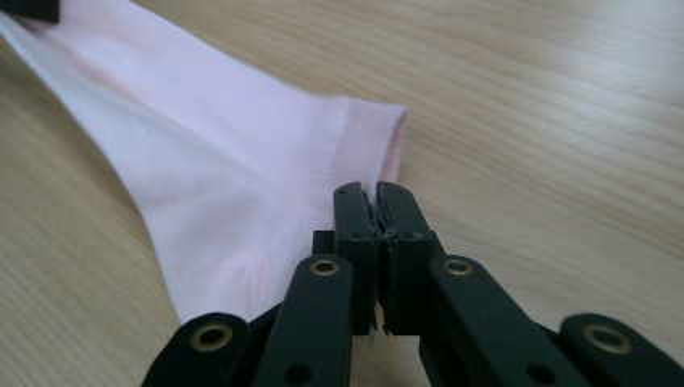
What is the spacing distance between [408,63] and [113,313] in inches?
6.04

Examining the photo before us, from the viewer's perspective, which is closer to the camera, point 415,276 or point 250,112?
point 415,276

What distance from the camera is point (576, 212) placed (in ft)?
0.392

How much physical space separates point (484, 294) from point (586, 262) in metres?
0.071

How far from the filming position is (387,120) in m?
0.121

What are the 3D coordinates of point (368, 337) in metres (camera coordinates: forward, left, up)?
(0.100, -0.008, -0.041)

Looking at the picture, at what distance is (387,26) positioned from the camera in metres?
0.179

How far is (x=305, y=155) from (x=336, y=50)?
73mm

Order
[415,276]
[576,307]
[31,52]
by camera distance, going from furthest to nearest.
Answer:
1. [31,52]
2. [576,307]
3. [415,276]

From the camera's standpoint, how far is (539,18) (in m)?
0.174

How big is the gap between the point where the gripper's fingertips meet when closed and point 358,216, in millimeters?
29

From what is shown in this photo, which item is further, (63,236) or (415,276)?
(63,236)

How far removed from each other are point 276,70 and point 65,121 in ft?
0.328

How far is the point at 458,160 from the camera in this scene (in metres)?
0.134

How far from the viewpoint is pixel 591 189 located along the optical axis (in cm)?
12.3

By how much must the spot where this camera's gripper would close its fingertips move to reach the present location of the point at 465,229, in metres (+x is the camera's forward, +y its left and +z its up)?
(0.007, -0.033, -0.006)

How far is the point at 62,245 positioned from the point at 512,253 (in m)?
0.158

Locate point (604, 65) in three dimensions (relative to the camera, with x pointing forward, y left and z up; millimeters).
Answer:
(154, -117, 57)

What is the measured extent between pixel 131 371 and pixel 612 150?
0.181 metres

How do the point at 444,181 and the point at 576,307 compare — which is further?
the point at 444,181

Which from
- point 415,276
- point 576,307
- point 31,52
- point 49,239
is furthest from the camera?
point 31,52

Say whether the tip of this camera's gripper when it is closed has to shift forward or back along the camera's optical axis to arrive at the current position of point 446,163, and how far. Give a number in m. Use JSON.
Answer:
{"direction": "forward", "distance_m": 0.021}

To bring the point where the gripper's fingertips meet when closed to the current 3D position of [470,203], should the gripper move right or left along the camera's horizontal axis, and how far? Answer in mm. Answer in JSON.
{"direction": "right", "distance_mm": 37}

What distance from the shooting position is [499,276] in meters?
0.110

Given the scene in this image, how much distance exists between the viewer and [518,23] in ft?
0.568

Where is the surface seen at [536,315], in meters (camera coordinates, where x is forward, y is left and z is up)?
(0.104, -0.058, -0.036)

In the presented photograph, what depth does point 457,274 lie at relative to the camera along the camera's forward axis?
6.9cm
